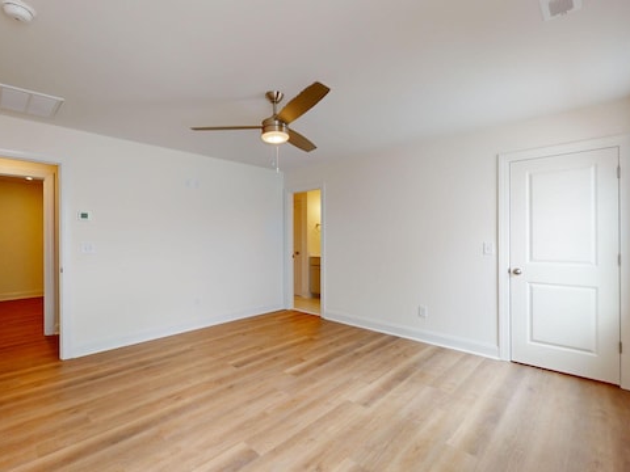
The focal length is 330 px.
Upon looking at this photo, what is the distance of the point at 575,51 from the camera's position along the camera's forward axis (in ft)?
7.20

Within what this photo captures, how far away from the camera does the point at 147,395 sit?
8.38 feet

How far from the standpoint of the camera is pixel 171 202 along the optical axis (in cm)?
417

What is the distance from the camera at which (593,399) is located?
9.06ft

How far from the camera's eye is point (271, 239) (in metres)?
5.50

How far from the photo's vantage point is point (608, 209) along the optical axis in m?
3.04

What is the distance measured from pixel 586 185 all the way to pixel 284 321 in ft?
12.1

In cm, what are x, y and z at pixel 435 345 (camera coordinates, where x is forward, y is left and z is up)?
(396, -134, -125)

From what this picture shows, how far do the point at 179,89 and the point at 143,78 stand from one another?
26cm

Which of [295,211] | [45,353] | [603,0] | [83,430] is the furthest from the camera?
[295,211]

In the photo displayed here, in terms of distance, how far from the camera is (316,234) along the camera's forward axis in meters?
7.07

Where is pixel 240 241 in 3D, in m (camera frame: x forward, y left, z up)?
(5.04, 1.16, -0.09)

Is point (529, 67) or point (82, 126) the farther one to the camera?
point (82, 126)

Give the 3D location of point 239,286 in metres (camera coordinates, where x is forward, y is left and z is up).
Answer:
(5.01, 1.17, -0.77)

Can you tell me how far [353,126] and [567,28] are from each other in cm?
176

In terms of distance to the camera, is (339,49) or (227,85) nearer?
(339,49)

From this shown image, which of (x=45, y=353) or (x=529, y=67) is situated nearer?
(x=529, y=67)

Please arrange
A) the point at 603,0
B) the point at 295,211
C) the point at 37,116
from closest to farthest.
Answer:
the point at 603,0, the point at 37,116, the point at 295,211

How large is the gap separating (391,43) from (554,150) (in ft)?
7.14

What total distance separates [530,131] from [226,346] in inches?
150

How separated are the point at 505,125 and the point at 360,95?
1750 mm

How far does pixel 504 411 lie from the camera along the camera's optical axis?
8.34 feet

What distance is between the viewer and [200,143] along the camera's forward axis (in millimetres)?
3878
